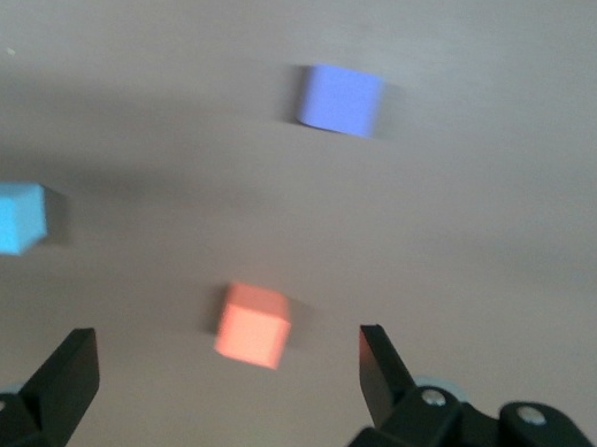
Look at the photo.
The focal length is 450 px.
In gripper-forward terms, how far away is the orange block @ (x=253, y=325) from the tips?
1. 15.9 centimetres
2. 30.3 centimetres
2. 30.3 centimetres

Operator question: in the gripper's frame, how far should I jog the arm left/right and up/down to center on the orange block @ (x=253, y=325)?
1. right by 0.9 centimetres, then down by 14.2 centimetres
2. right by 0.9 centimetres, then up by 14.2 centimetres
1. right by 0.9 centimetres, then down by 14.2 centimetres

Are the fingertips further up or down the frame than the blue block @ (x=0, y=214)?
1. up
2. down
2. down

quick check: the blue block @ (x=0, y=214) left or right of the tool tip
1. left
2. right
1. left

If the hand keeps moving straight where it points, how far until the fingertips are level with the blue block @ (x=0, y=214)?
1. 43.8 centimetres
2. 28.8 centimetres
2. 28.8 centimetres

